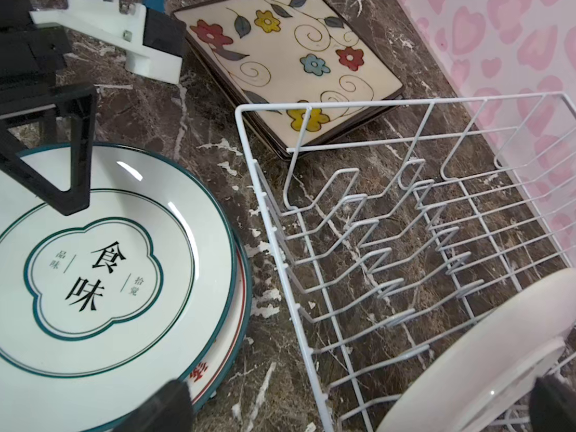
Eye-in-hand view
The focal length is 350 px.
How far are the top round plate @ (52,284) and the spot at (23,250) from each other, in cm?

3.1 cm

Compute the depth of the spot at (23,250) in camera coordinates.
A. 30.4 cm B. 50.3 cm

A.

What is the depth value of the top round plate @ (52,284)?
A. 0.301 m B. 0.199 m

A.

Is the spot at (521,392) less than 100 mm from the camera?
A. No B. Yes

A.

